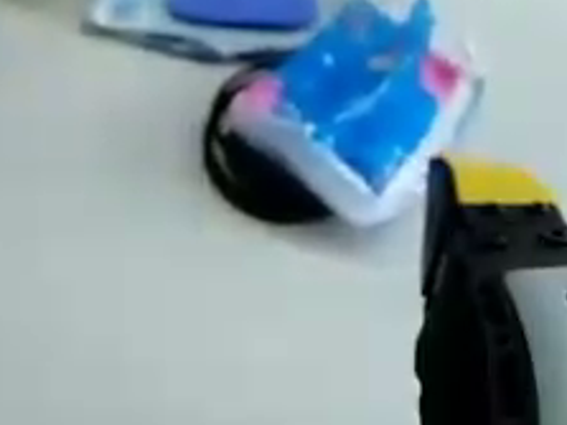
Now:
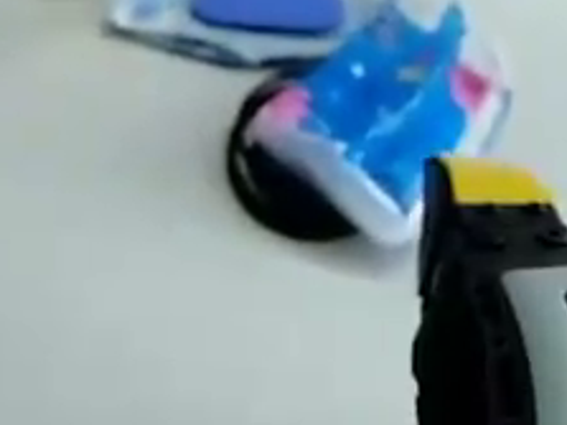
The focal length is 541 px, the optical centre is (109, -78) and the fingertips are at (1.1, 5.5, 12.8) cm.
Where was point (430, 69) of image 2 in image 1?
[400, 58]
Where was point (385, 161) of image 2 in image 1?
[355, 145]
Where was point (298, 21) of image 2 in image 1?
[273, 17]
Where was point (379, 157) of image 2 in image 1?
[350, 141]
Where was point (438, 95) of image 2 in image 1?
[407, 82]
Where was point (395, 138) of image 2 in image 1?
[364, 122]
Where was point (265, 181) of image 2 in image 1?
[242, 168]
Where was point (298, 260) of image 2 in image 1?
[280, 250]
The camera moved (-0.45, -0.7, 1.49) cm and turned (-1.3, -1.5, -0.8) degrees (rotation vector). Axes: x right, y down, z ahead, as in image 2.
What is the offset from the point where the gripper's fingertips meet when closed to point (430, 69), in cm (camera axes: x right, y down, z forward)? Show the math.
Same point in image 1: (400, 58)
Lens distortion: too large to triangulate
Depth ≈ 24.2 cm
Right of the camera ≈ 17.0 cm
Down from the camera ≈ 7.8 cm
Offset = (right, down, depth) − fingertips = (17.0, 7.8, 24.2) − (1.1, 5.5, 12.8) = (15.9, 2.3, 11.4) cm
If I closed now, would that point be between the fingertips? no
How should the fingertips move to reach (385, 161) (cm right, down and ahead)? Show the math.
Same point in image 1: (355, 145)
Lens distortion: too large to triangulate
Depth ≈ 20.9 cm
Right of the camera ≈ 12.7 cm
Down from the camera ≈ 11.0 cm
Offset = (right, down, depth) − fingertips = (12.7, 11.0, 20.9) − (1.1, 5.5, 12.8) = (11.6, 5.5, 8.1) cm
If I closed now, would that point be between the fingertips? no
